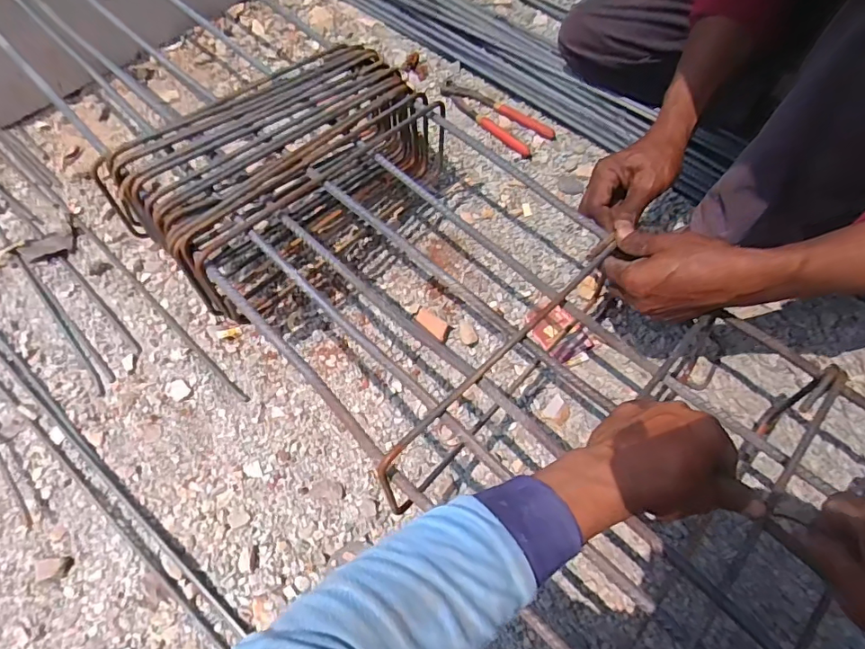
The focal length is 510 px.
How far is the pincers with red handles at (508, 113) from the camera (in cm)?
85.2
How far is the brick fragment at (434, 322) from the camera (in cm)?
66.8
